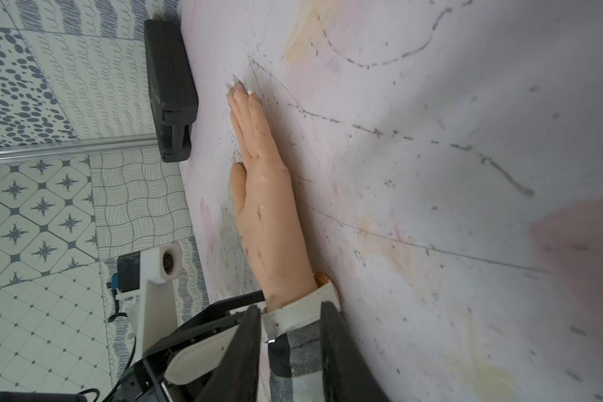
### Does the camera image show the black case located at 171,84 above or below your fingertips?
above

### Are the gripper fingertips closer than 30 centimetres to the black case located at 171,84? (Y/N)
N

